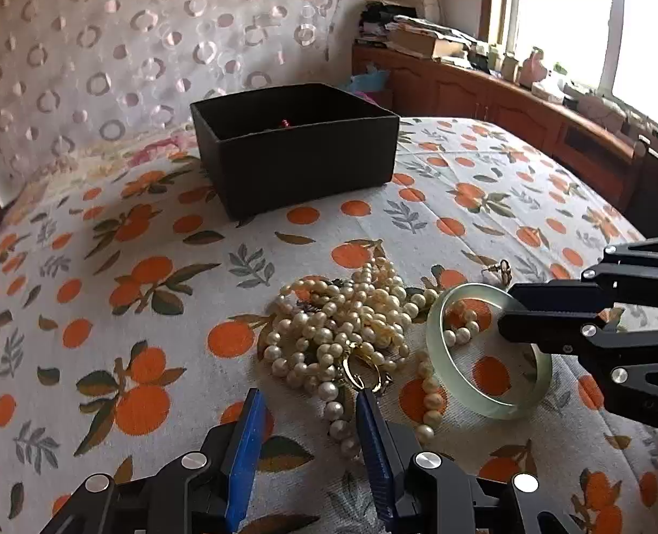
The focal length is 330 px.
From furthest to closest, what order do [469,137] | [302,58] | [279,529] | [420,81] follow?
1. [302,58]
2. [420,81]
3. [469,137]
4. [279,529]

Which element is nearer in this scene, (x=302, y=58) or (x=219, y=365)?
(x=219, y=365)

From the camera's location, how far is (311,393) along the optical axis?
0.126 metres

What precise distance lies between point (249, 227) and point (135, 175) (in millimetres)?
164

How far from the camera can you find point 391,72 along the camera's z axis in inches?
67.65

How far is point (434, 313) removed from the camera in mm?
141

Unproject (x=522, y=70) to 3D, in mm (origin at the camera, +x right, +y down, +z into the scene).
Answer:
(939, -1000, 1208)

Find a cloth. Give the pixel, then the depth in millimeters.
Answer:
(107, 326), 146 millimeters

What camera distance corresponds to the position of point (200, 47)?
1517 millimetres

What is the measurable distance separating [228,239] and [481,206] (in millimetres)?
189

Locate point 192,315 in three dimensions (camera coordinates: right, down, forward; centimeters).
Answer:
(-6.8, 2.3, 15.4)

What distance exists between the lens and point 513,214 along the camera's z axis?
23.8 centimetres

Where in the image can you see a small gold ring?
[358, 372]

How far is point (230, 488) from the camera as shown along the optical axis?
61mm

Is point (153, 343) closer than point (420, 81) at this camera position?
Yes

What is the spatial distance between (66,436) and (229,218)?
16.5cm

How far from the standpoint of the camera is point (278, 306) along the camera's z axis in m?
0.157

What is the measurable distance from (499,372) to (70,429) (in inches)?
7.98

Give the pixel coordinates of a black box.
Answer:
(295, 149)

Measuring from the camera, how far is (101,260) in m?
0.185
